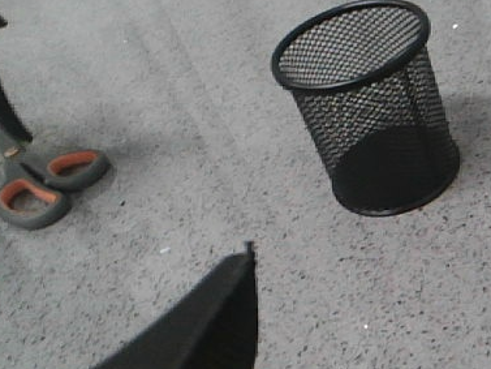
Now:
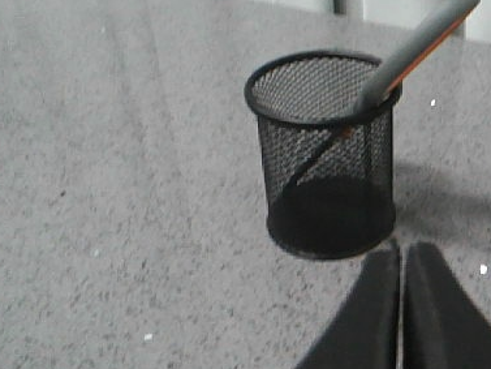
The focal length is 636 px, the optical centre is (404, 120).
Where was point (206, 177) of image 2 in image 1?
[251, 156]
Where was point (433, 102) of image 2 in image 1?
[454, 25]
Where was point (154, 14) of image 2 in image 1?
[168, 14]
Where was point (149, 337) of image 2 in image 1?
hidden
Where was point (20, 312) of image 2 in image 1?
[109, 320]
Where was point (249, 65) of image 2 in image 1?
[268, 38]
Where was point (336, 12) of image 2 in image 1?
out of view
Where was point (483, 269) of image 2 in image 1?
out of view
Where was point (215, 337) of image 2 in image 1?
[292, 301]
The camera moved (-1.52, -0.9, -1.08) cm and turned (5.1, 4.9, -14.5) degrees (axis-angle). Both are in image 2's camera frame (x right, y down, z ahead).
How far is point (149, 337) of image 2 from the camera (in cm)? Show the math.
Same point in image 1: hidden, so can't triangulate
Estimated depth: about 33.1 cm
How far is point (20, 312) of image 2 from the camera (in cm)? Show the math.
Same point in image 1: (109, 320)
Lens distortion: small
Corrected for the turn = (109, 320) rotated by (-5.1, -4.9, 14.5) degrees = (-21, 300)
Shift in x = -21 - 20 = -41 px
Pixels from centre = -21 - 404 = -425 px
Depth = (focal length * move right - pixels from centre * move ahead) / shift = (636 * (-1.52) - (-425) * (-1.08)) / (-41) = (-966.72 - 459) / (-41) = -1425.72 / (-41) = 34.8 cm
